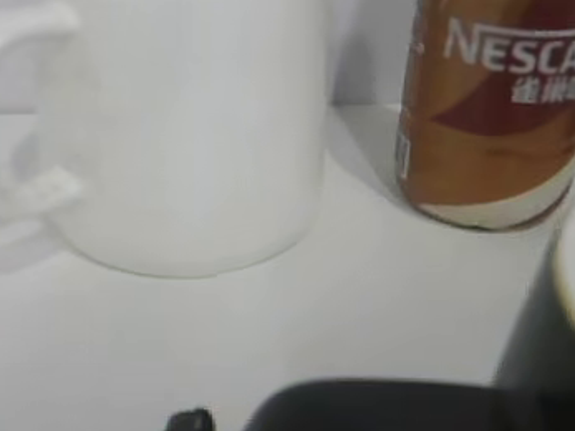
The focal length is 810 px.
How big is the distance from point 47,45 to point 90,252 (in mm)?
61

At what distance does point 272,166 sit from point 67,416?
0.299 feet

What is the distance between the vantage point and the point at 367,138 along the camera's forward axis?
324mm

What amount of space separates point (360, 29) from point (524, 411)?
27.7 cm

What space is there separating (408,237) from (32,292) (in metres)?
0.12

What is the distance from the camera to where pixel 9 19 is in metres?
0.20

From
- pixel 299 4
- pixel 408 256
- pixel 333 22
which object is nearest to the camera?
pixel 299 4

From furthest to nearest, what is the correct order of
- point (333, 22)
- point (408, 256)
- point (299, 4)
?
point (333, 22), point (408, 256), point (299, 4)

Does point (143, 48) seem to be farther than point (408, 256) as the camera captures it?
No

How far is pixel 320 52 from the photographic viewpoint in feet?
0.79

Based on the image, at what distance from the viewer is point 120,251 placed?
0.23 m

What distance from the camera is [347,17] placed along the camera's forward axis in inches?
13.32

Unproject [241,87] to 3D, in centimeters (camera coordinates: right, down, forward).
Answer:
(-1.2, -3.4, 21.6)

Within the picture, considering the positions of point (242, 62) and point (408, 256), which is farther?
point (408, 256)

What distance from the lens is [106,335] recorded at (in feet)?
0.68

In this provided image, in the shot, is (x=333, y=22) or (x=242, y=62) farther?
(x=333, y=22)

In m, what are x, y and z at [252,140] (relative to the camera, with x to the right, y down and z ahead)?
(-0.010, -0.021, 0.224)

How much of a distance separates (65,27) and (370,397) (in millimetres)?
150

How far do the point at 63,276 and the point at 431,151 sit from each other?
11.9 centimetres

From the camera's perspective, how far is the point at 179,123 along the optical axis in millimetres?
214

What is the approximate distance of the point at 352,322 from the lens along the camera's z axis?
8.65 inches

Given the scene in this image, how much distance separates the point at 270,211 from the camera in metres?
0.24

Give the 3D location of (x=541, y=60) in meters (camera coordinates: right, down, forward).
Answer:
(0.069, -0.043, 0.236)
